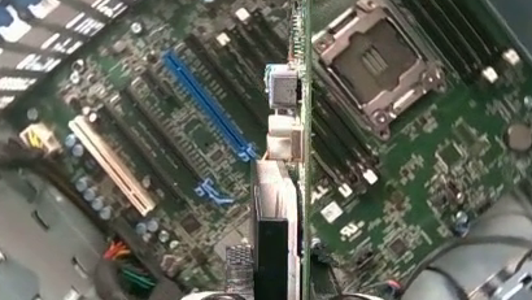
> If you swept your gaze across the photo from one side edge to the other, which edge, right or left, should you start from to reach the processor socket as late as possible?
left
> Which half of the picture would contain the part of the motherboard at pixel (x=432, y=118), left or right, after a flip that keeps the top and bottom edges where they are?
left
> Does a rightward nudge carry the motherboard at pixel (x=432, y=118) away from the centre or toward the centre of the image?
away from the centre
